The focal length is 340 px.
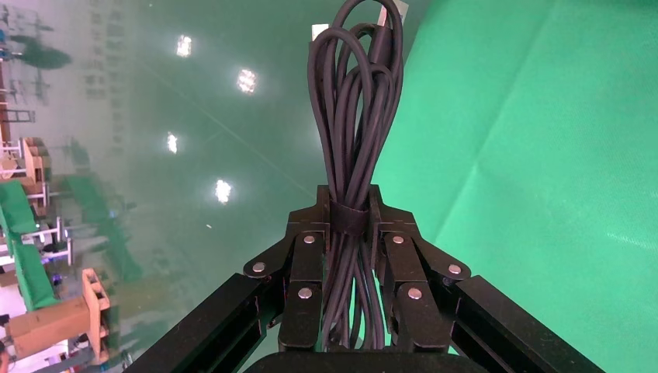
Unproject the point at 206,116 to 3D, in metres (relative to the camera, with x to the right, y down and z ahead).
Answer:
(-0.227, -0.135, 0.617)

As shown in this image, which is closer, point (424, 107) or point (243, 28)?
point (424, 107)

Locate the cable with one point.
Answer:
(356, 116)

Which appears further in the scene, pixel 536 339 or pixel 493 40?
pixel 493 40

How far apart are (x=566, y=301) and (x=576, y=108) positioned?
0.16m

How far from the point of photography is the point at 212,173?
0.64 m

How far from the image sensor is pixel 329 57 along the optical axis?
139mm

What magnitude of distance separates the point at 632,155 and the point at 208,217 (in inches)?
25.54

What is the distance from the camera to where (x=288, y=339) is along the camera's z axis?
0.259 feet

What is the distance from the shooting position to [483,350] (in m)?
0.09

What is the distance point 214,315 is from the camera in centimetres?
8.7

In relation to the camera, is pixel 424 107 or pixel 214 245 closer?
pixel 424 107

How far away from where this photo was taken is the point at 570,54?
0.833 ft

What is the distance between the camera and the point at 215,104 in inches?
23.20

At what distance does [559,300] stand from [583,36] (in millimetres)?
211

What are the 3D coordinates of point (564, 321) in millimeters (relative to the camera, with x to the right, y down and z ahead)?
(200, 112, 286)

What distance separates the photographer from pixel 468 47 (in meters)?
0.30

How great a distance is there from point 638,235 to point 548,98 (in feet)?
0.39
